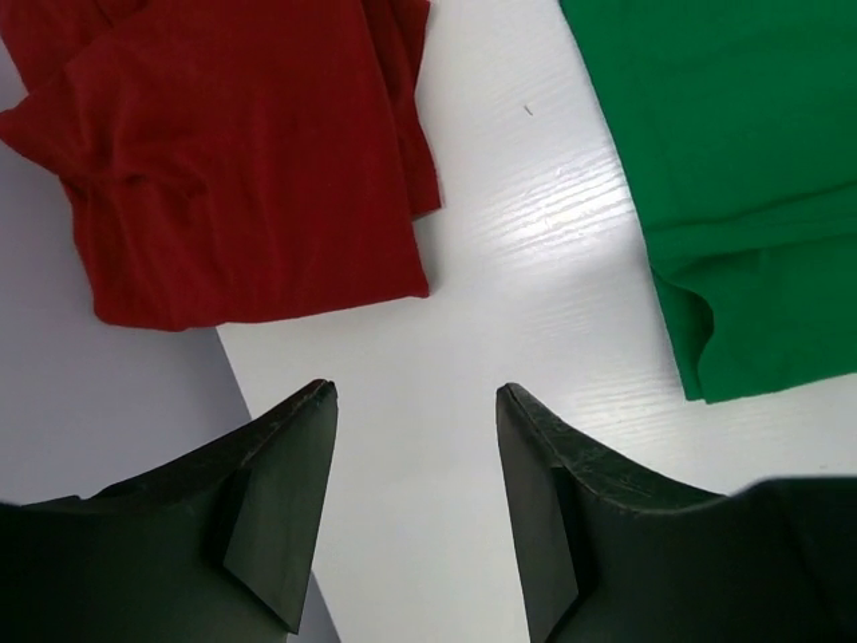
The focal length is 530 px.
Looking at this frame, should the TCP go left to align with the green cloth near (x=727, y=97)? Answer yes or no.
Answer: No.
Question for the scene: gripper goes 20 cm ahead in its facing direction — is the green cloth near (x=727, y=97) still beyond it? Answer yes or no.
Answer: No.
